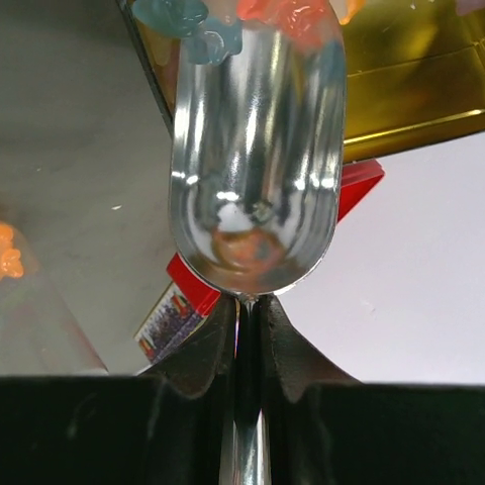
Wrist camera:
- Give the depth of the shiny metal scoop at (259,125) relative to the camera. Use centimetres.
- The camera is 11.4 centimetres from the shiny metal scoop at (259,125).
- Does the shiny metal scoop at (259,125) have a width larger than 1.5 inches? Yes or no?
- Yes.
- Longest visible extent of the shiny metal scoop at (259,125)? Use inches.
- I make the shiny metal scoop at (259,125) about 2.9 inches.
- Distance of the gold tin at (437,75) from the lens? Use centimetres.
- Maybe 20.0 centimetres.
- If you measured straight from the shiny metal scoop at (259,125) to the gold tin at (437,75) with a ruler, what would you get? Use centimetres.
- Around 13.5 centimetres.
